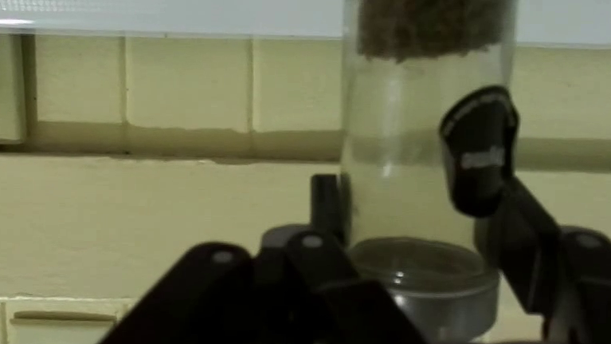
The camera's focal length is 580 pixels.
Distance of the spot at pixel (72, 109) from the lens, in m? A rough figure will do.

Around 0.38 metres

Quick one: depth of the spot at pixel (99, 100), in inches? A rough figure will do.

Around 15 inches

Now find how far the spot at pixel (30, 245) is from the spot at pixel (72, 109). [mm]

Around 92 millimetres

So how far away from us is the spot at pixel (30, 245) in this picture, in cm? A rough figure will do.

Around 38 centimetres

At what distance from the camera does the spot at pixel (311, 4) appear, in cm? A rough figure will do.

Around 32 centimetres

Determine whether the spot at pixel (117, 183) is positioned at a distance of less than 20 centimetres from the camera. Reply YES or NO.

NO

